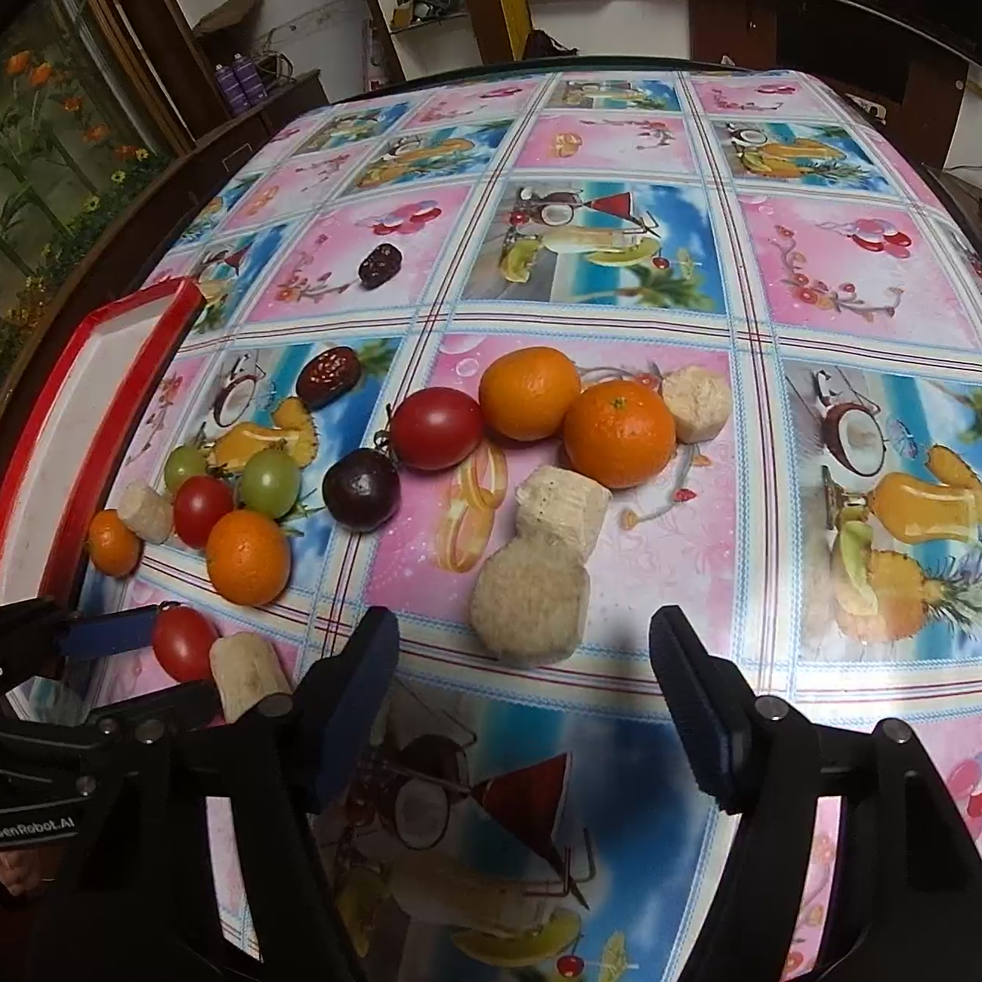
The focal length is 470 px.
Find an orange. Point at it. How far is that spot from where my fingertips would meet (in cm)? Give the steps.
Where the fingertips would meet: at (525, 626), depth ≈ 12.9 cm
Orange: at (621, 438), depth ≈ 13.4 cm
Forward = object depth − fingertip depth = 13.4 − 12.9 = 0.5 cm
Right of the fingertips ≈ 2.8 cm
Down from the fingertips ≈ -5.4 cm
Straight-line distance = √(forward² + right² + down²) = √(0.5² + 2.8² + (-5.4)²) = 6.1 cm
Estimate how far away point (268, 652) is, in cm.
14.0
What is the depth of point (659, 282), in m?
0.193
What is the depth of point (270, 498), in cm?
15.9
